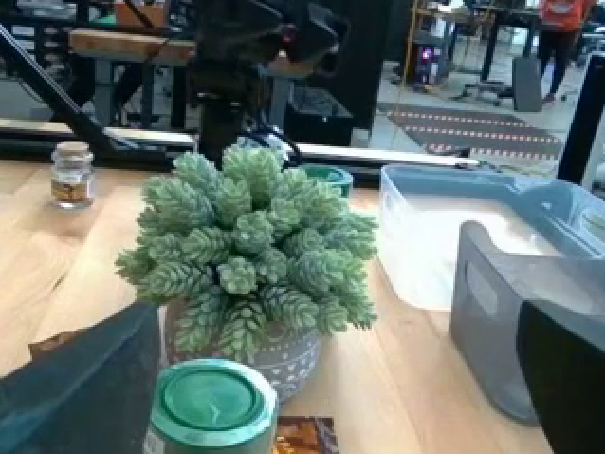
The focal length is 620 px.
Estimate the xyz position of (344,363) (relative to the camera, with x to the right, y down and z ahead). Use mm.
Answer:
(28, 93, 420)

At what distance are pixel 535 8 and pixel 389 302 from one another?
487.4cm

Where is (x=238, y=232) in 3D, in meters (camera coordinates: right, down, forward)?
(-0.033, 0.003, 0.317)

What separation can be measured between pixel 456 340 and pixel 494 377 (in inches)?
2.74

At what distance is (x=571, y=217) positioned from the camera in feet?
1.994

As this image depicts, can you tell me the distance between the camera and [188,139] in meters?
0.858

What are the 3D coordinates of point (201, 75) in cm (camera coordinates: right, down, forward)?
(-11.3, -17.0, 68.9)

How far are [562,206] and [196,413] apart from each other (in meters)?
0.528

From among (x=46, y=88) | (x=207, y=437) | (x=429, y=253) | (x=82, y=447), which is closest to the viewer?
(x=82, y=447)

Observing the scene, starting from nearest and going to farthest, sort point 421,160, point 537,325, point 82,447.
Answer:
point 82,447 < point 537,325 < point 421,160

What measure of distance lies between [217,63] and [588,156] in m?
2.966

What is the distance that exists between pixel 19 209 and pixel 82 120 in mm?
185

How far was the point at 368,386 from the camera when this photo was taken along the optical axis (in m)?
0.400

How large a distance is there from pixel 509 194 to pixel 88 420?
0.717 metres

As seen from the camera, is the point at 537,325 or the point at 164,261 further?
the point at 164,261

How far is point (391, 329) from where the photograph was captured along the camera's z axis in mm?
471

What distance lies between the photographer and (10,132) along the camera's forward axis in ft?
2.567

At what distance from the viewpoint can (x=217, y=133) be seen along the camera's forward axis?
2.401 ft

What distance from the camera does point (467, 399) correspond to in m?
0.397

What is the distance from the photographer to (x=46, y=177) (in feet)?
2.313

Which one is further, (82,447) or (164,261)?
(164,261)

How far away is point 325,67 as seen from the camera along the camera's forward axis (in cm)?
61.7

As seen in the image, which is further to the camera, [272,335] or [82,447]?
[272,335]
